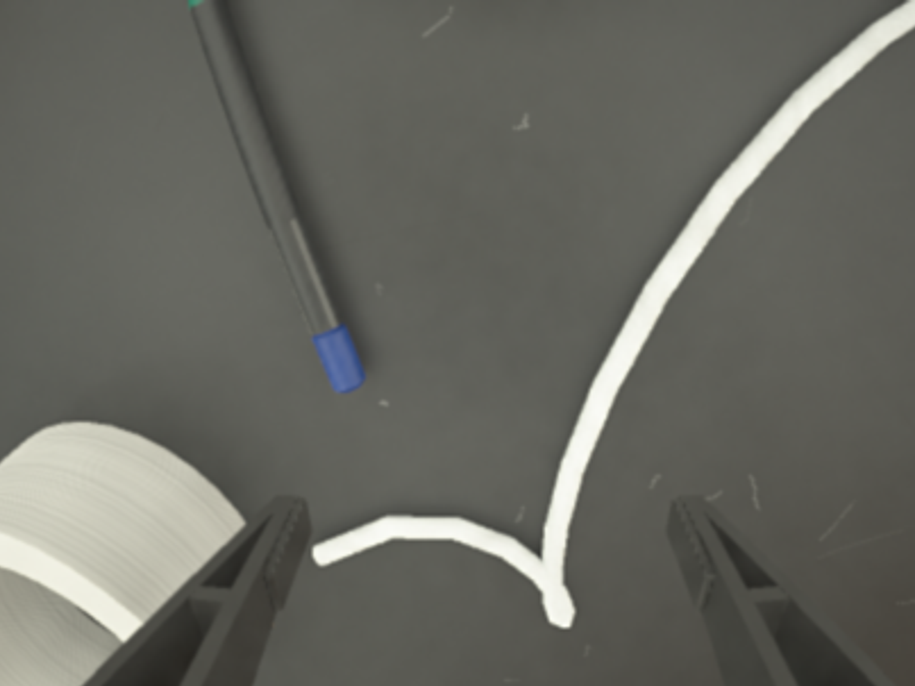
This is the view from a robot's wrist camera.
Operator: what's the in-plane offset to the roll of tape at pixel x=73, y=537 from the tool tip's line
Answer in a sentence.
Robot: Lining the jaws up with the roll of tape at pixel x=73, y=537 requires a translation of 8.4 centimetres to the left and 0.8 centimetres down.
Operator: what's the in-plane offset to the spot at pixel x=566, y=643 from the tool tip's line
Answer in a sentence.
Robot: Lining the jaws up with the spot at pixel x=566, y=643 requires a translation of 2.3 centimetres to the right and 7.5 centimetres down.
Operator: what's the in-plane offset to the spot at pixel x=711, y=112 from the tool tip's line
Answer in a sentence.
Robot: Lining the jaws up with the spot at pixel x=711, y=112 requires a translation of 4.5 centimetres to the right and 6.7 centimetres up.
Operator: How far is the spot at pixel x=813, y=430 from the end of the gripper fingers? Answer in a sentence.
Robot: Distance from the claw tips to the spot at pixel x=813, y=430 is estimated at 9.1 centimetres.
Operator: How much farther forward along the approach axis is the spot at pixel x=711, y=112 than the fingertips? Answer in a sentence.
Robot: The approach depth from the fingertips to the spot at pixel x=711, y=112 is about 4.0 centimetres.
